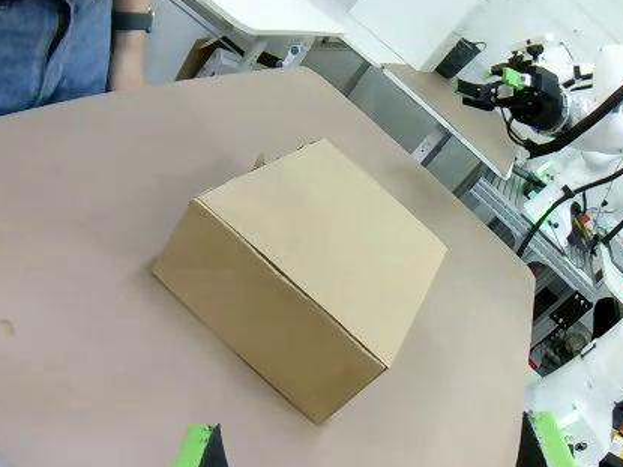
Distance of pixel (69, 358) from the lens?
32.2 cm
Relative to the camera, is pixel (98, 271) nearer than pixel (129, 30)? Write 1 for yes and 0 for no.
1
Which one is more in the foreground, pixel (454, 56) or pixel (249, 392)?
pixel (249, 392)
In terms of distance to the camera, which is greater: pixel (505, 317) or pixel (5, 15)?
pixel (505, 317)
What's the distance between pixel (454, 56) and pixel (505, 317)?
183.9 cm
